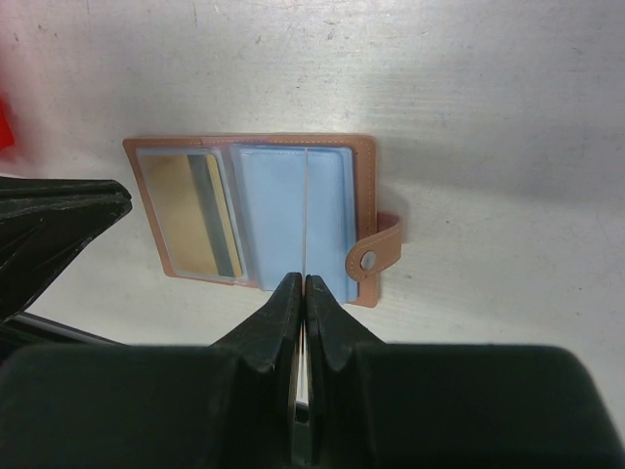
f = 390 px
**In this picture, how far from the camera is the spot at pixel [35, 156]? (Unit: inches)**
The distance between the lens and the spot at pixel [35, 156] is 11.1 inches.

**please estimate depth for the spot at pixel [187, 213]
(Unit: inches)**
The distance from the camera to the spot at pixel [187, 213] is 9.8 inches.

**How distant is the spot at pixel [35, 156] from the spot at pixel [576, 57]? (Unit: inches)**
A straight line from the spot at pixel [576, 57] to the spot at pixel [35, 156] would be 13.2 inches long.

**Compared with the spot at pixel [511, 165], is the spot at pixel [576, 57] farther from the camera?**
no

